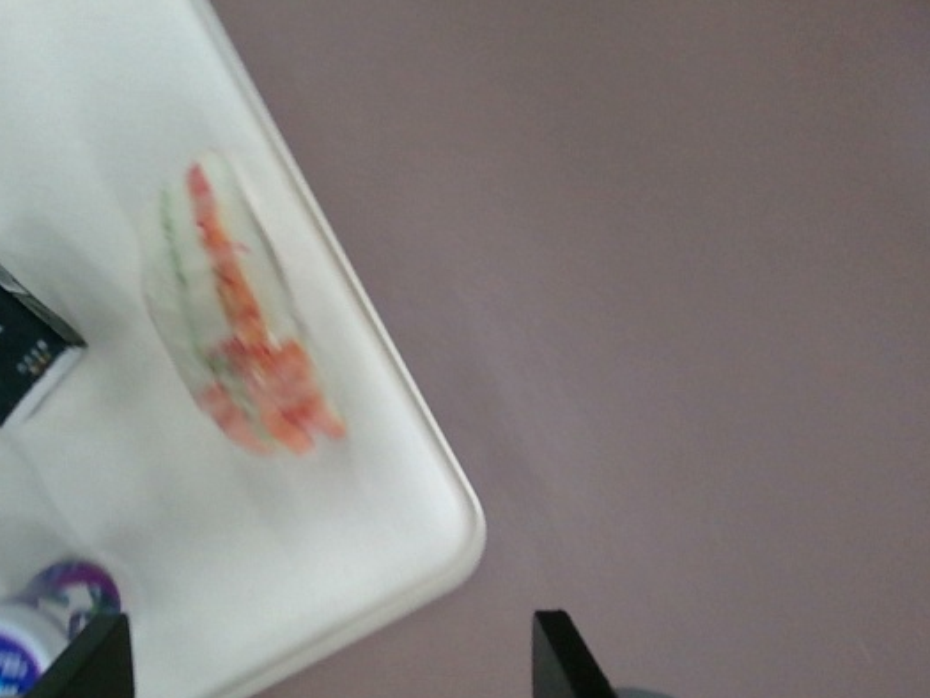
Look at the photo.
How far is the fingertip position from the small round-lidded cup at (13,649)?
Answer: 7.2 inches
